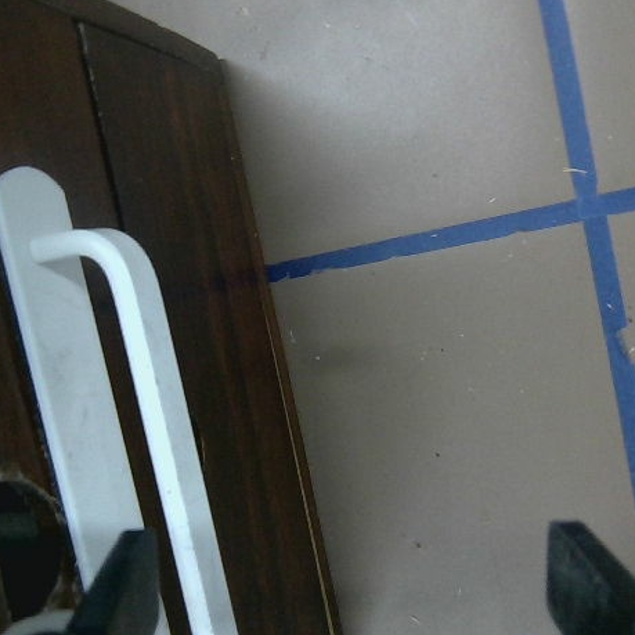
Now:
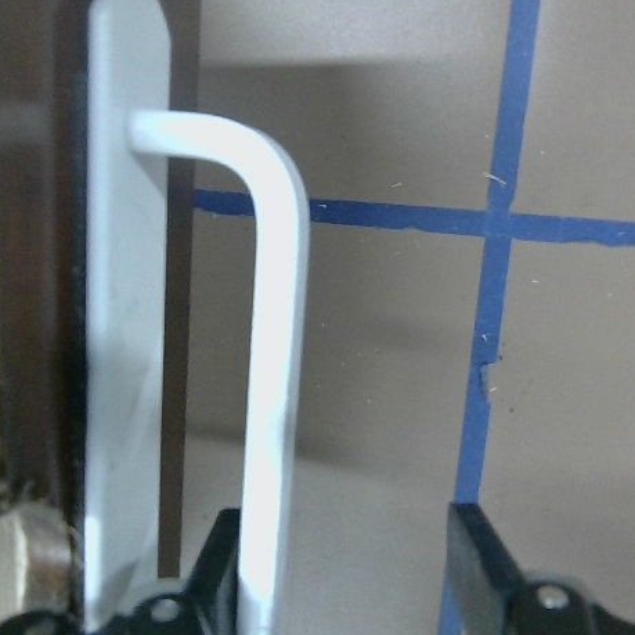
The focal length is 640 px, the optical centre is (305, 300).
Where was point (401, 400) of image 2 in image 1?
[551, 382]
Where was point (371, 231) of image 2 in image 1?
[481, 245]
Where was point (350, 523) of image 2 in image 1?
[538, 508]
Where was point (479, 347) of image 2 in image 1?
[608, 317]
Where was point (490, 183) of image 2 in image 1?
[572, 175]
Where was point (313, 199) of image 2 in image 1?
[424, 234]
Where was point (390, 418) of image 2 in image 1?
[546, 401]
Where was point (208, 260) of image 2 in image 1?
[349, 309]
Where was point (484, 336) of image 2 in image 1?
[610, 305]
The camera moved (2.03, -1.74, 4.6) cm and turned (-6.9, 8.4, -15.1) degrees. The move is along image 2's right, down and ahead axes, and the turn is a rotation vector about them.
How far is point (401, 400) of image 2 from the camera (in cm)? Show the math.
Match in image 1: (551, 382)
Lens distortion: small
Without the rotation = (551, 382) rotated by (6.9, -8.4, 15.1) degrees = (429, 349)
Parallax in y = 349 - 400 = -51 px
Pixels from centre = 349 - 300 = 49 px
Depth = (focal length · move down - pixels from centre · move ahead) / parallax = (640 · (-1.74) - 49 · 4.6) / (-51) = (-1113.6 - 225.4) / (-51) = -1339 / (-51) = 26.3 cm
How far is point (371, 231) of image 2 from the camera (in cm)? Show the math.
Match in image 1: (481, 245)
Lens distortion: small
Without the rotation = (481, 245) rotated by (6.9, -8.4, 15.1) degrees = (404, 205)
Parallax in x = 404 - 371 = 33 px
Pixels from centre = 404 - 305 = 99 px
Depth = (focal length · move right - pixels from centre · move ahead) / parallax = (640 · 2.03 - 99 · 4.6) / 33 = (1299.2 - 455.4) / 33 = 843.8 / 33 = 25.6 cm
